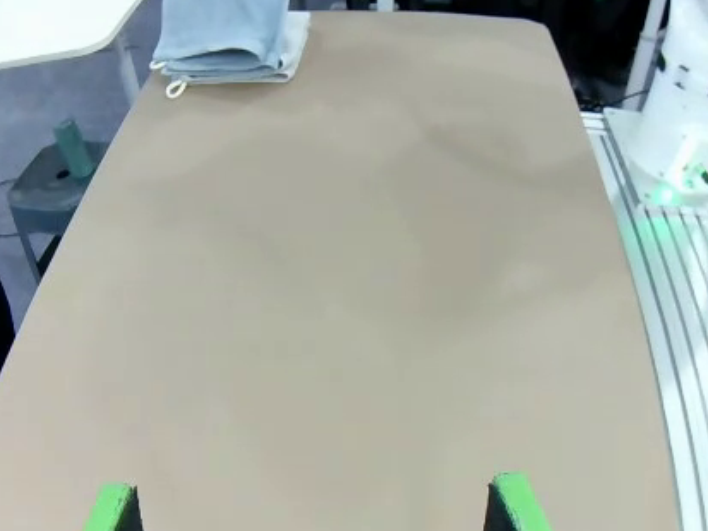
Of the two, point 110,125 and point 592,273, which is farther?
point 110,125

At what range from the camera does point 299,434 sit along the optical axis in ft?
1.56

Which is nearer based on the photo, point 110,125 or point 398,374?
point 398,374

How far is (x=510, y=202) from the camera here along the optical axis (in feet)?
2.14

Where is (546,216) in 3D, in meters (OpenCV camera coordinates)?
(0.203, -0.054, 0.638)

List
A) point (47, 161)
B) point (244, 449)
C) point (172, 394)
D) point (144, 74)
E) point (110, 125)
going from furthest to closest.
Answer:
1. point (144, 74)
2. point (110, 125)
3. point (47, 161)
4. point (172, 394)
5. point (244, 449)

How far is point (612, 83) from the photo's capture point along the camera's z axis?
2472 millimetres

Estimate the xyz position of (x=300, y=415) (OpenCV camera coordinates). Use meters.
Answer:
(-0.042, 0.120, 0.488)

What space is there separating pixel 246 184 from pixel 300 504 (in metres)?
0.37

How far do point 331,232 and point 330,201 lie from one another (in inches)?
1.82

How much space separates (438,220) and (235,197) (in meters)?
0.22

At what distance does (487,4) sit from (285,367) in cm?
187.9

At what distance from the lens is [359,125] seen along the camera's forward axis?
2.450ft

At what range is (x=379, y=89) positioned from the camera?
2.622 feet

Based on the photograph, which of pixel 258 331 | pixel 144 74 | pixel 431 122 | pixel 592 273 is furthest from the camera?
pixel 144 74

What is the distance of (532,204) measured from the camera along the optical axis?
2.136 feet

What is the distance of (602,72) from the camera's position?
2507mm

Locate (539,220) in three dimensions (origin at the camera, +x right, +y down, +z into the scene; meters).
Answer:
(0.195, -0.050, 0.636)

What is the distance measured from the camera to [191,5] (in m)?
0.81

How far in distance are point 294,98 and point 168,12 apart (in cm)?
23.8

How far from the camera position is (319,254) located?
604 mm

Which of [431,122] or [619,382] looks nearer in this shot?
[619,382]

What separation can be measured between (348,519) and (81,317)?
12.69 inches
